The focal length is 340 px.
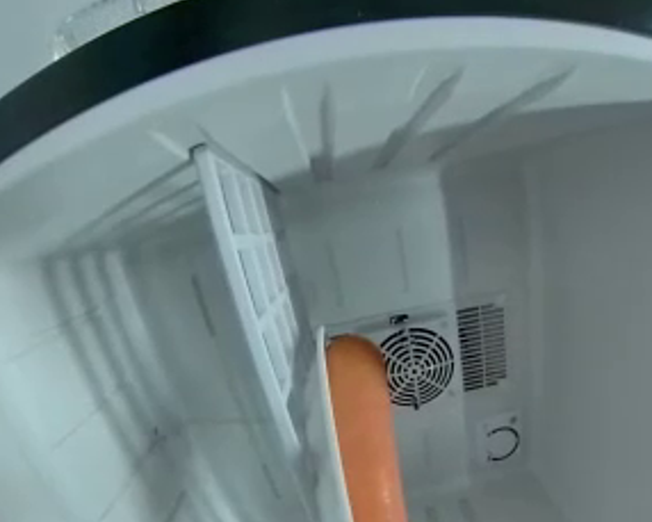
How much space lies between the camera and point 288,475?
320 mm

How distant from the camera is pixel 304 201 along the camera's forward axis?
295 mm

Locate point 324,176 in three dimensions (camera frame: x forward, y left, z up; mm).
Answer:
(252, 1, 60)

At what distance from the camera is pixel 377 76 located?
0.331ft

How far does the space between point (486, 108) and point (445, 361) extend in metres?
0.236

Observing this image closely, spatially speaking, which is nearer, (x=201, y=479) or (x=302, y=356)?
(x=302, y=356)

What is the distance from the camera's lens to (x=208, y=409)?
0.316 meters

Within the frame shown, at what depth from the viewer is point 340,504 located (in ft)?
0.399

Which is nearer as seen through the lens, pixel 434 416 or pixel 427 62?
pixel 427 62

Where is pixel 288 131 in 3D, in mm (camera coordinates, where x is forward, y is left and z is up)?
(135, 14, 50)

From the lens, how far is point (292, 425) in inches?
5.44

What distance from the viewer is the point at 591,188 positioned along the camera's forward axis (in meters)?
0.203

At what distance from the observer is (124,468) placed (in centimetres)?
22.0

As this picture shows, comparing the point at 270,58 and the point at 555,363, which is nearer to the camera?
the point at 270,58

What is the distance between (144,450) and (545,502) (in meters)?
0.401

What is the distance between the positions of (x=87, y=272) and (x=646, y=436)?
0.436 meters

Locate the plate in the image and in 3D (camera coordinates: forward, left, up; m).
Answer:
[331,511], at (0.125, -0.001, -0.110)

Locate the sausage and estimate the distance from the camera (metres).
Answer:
(363,447), 0.164 metres

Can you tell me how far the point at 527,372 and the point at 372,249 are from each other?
204mm
